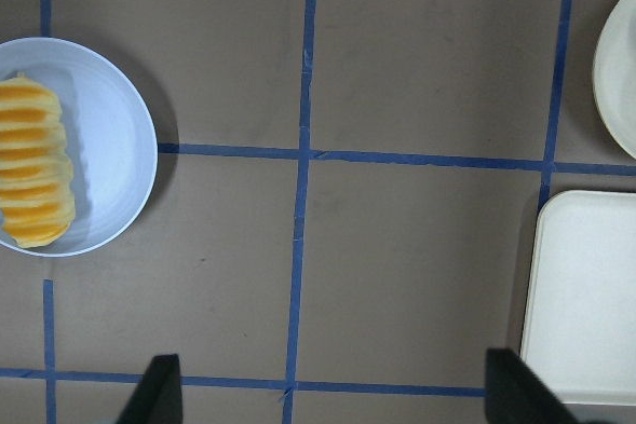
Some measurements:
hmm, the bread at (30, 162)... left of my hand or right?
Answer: Left
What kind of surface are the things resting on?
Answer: A grey-brown surface marked with a blue tape grid
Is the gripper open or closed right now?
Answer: The gripper is open, with its two dark fingers spread wide apart.
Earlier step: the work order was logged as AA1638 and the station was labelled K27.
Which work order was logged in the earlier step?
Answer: AA1638
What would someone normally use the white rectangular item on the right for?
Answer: It is normally used for holding or carrying things such as food.
